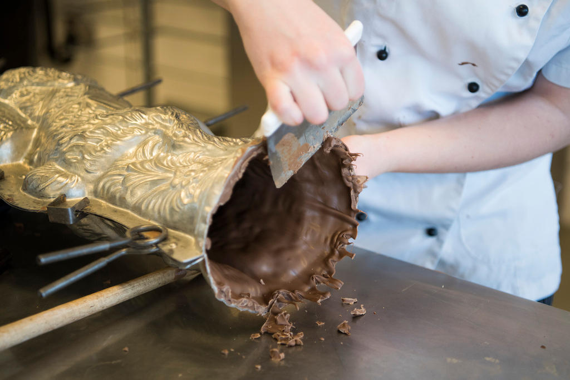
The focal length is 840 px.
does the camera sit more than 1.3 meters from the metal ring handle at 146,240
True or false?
False
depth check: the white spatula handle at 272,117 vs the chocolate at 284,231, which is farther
The chocolate is farther.
